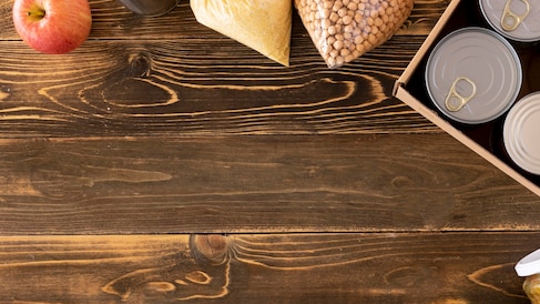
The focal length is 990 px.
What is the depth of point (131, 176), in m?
0.953
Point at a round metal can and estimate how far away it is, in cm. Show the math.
Pixel: (474, 76)
Edge pixels: (427, 90), (519, 60)
Size in the image = sqrt((519 - 427)^2 + (90 - 60)^2) = 97 px
Physical size: about 8.6 cm
Distance from the camera = focal length * physical size / size in the image = 990 * 8.6 / 97 = 87.8 cm
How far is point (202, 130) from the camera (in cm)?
95.0
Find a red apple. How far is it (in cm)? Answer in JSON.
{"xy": [52, 16], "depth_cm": 90.9}
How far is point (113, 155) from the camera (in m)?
0.953
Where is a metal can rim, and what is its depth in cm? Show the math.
Pixel: (508, 56)
Edge pixels: (425, 83), (521, 66)
Size in the image = sqrt((521 - 425)^2 + (83 - 66)^2) = 97 px
Physical size: about 8.7 cm
Distance from the camera = focal length * physical size / size in the image = 990 * 8.7 / 97 = 88.8 cm
